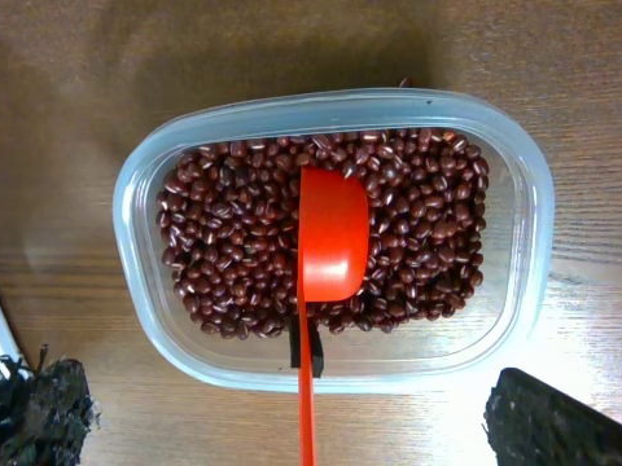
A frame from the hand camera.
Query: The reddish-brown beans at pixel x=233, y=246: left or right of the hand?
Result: left
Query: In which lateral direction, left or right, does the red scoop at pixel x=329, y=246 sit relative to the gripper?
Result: right
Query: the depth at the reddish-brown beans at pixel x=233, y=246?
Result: approx. 7.1 inches
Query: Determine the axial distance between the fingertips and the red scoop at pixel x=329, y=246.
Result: approx. 3.0 inches
